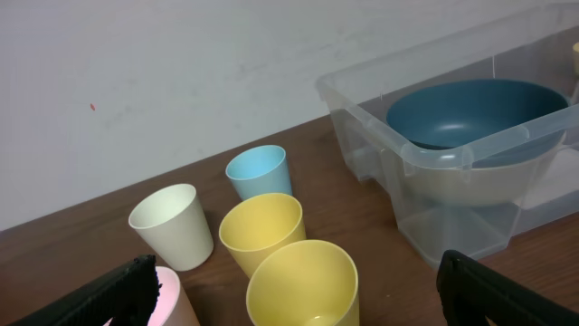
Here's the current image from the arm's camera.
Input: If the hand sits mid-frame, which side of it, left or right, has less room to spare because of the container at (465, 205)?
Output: Right
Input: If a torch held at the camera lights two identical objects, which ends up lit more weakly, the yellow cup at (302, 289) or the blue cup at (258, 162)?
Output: The blue cup
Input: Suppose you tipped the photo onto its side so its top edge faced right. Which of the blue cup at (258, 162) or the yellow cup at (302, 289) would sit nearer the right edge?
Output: The blue cup
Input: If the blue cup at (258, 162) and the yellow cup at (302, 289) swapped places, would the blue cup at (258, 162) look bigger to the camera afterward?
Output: Yes
